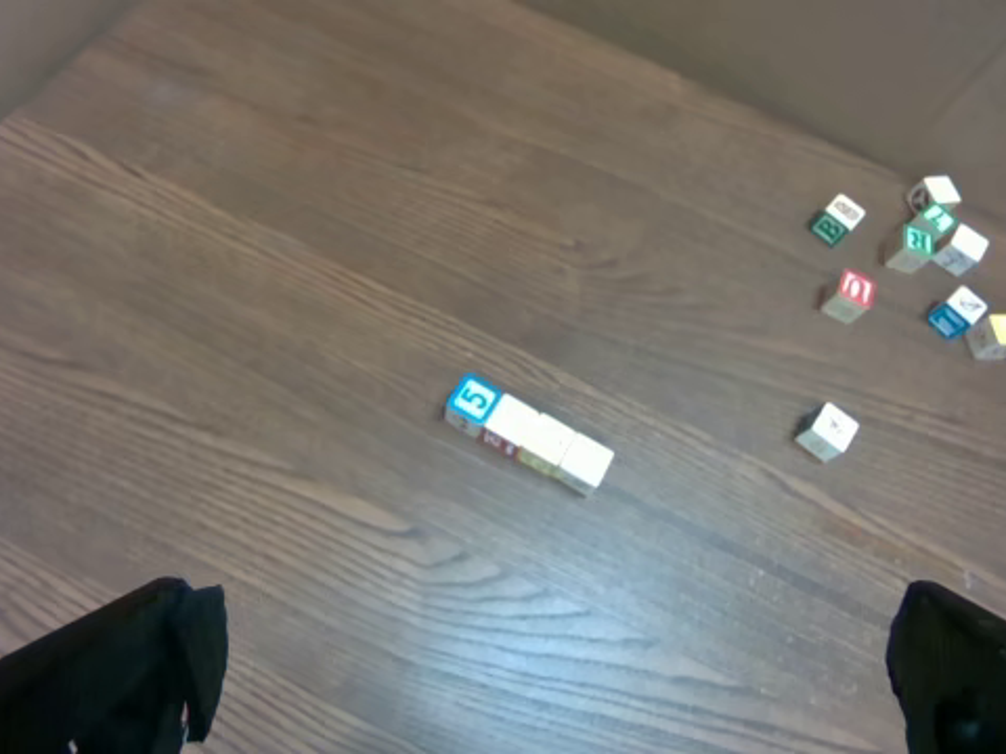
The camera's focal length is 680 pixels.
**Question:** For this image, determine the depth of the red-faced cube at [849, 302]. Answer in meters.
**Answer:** Approximately 0.588 m.

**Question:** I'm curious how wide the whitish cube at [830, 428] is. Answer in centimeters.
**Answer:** About 3.9 cm across.

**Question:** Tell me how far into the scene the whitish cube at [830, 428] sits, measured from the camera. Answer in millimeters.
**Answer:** 529 mm from the camera.

